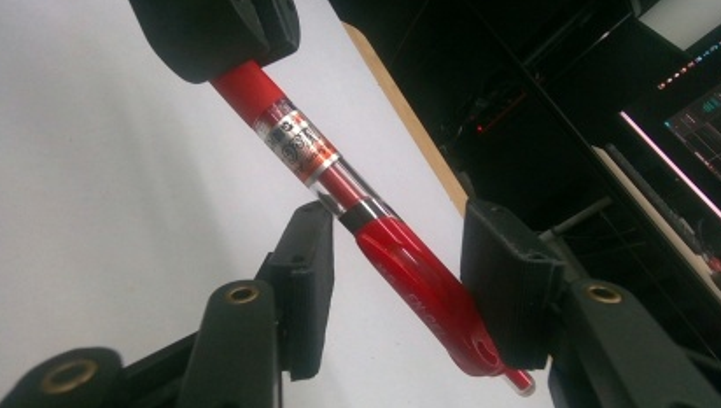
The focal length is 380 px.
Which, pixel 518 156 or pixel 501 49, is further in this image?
pixel 518 156

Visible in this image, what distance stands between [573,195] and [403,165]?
1.52m

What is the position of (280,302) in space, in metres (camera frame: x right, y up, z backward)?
(-0.014, -0.018, -0.068)

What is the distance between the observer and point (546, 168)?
1736 millimetres

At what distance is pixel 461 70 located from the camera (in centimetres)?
143.9

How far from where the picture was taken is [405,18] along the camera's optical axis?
1323 millimetres

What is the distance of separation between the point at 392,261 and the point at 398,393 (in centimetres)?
20.0

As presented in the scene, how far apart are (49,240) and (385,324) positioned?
20.3 centimetres

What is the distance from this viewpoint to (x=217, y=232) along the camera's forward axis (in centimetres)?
23.1

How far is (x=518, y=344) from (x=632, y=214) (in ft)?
3.68

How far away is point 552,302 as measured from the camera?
6.8cm

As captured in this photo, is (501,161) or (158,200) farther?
(501,161)

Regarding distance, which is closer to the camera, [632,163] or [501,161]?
[632,163]

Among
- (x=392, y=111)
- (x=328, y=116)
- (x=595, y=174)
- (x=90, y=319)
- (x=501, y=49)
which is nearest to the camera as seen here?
(x=90, y=319)

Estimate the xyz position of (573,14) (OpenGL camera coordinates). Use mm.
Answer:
(981, 872, -1744)

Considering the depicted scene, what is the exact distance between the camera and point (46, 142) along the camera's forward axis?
0.645 feet

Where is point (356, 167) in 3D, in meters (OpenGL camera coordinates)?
(-0.004, 0.036, -0.375)

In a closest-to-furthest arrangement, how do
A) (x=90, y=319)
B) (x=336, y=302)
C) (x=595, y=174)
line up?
(x=90, y=319) < (x=336, y=302) < (x=595, y=174)

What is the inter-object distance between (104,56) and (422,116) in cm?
141.3

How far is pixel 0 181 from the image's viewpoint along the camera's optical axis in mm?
173

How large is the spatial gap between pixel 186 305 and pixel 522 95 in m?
2.06

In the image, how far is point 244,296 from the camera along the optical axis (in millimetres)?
64

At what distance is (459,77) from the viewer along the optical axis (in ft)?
4.79
